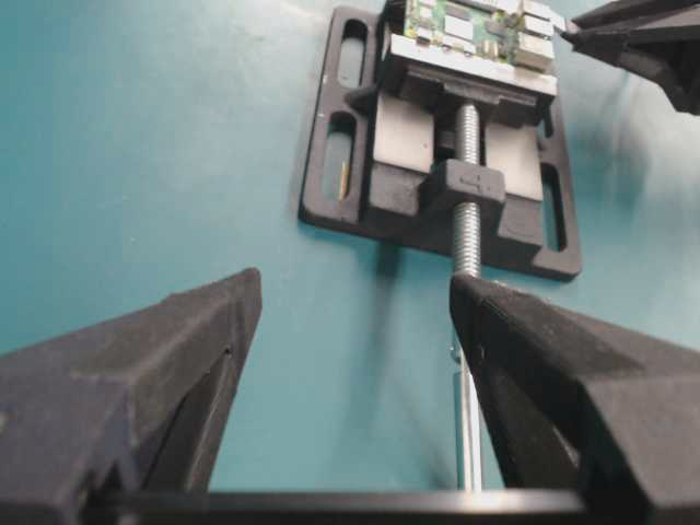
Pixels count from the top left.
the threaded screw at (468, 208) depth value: 35.2 cm
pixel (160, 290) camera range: 33.4 cm
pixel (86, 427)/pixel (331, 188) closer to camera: pixel (86, 427)
